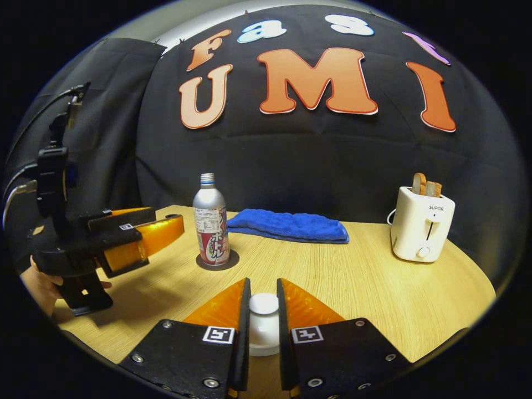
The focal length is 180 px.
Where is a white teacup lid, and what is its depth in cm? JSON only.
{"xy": [264, 306], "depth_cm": 11.1}
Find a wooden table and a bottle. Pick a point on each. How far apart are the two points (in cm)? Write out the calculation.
Wooden table: at (376, 288), depth ≈ 22.9 cm
Bottle: at (210, 222), depth ≈ 29.6 cm
Gap across the image ≈ 31.8 cm
Depth gap = 29.6 - 22.9 = 6.7 cm
Straight-line distance = √(gap across the image² + depth gap²) = √(31.8² + 6.7²) = 32.5 cm
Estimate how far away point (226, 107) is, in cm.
57.0
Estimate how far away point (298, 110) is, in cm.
47.8
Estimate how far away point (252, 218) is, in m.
0.531
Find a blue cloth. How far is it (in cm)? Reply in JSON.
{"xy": [287, 226], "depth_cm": 48.3}
